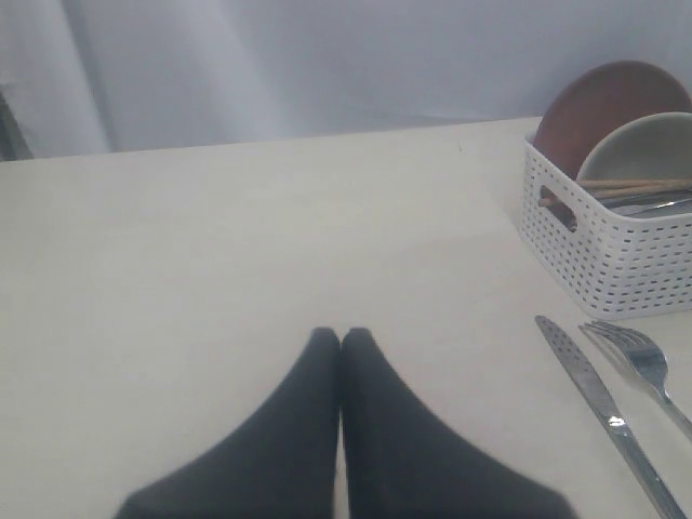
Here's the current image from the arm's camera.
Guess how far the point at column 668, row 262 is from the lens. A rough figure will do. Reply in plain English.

The camera is 14 inches from the point at column 668, row 262.

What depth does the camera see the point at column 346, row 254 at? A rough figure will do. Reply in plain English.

The depth is 18 inches.

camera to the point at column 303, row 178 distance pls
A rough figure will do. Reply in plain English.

Around 23 inches.

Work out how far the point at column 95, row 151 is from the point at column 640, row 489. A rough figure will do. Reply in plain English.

Roughly 27 inches.

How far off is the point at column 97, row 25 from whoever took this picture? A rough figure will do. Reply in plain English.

Somewhere near 25 inches.

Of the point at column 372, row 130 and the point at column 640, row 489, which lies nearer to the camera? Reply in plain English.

The point at column 640, row 489 is closest.

